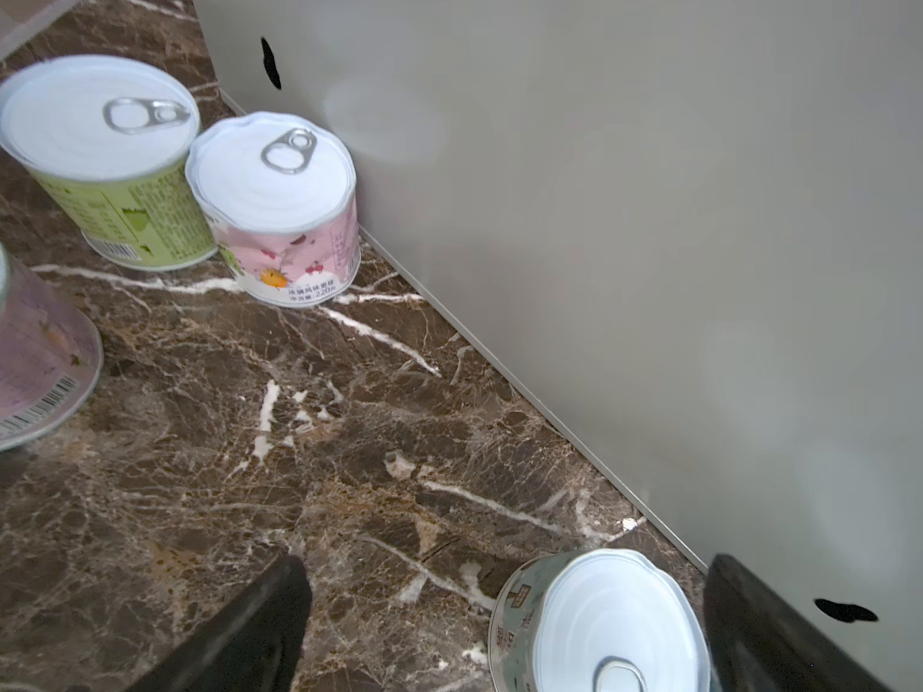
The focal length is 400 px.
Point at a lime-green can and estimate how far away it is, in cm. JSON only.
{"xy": [94, 120], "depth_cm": 18.3}
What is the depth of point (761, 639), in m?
0.074
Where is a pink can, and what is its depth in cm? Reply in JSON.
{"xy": [272, 180], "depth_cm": 19.7}
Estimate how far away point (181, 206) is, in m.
0.202
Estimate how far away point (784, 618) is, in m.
0.073
